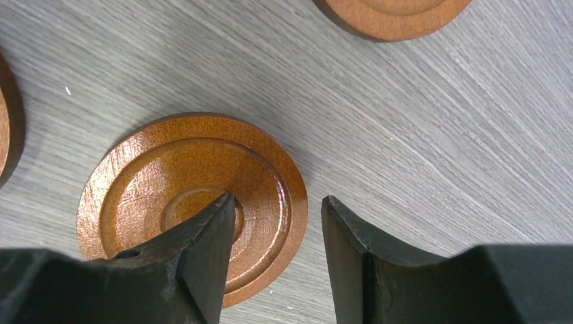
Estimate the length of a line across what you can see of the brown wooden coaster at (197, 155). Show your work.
Physical span: about 10.5 cm
Edges: (96, 166), (302, 238)
Span in pixels = sqrt((302 - 96)^2 + (238 - 166)^2) = 218 px
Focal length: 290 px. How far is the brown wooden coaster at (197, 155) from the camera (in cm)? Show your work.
Depth = focal length * physical span / span in pixels = 290 * 10.5 / 218 = 14.0 cm
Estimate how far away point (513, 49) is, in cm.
17.5
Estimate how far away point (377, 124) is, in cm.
16.6
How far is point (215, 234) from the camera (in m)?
0.11
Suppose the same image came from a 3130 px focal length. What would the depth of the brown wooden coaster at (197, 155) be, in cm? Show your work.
Depth = focal length * physical span / span in pixels = 3130 * 10.5 / 218 = 150.8 cm
